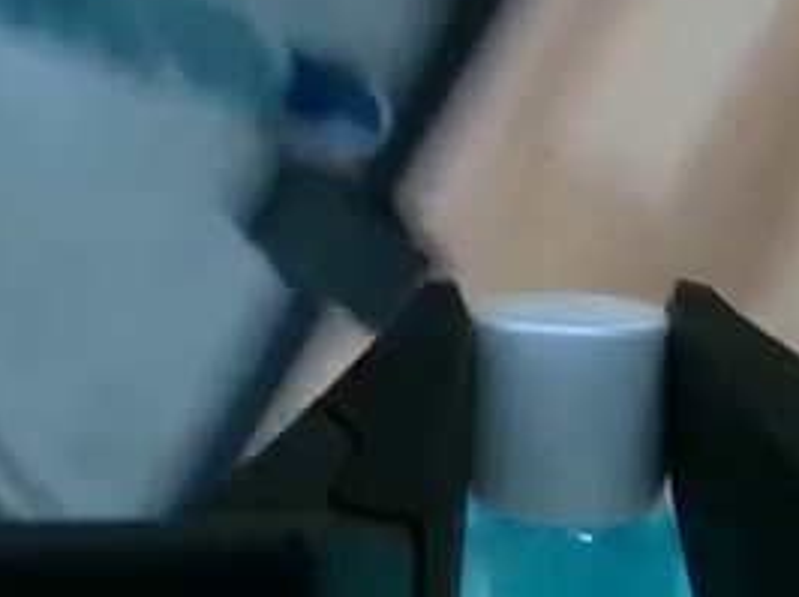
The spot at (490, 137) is 0 cm above the work surface.
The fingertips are 10 cm off the work surface.
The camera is 21 cm above the work surface.
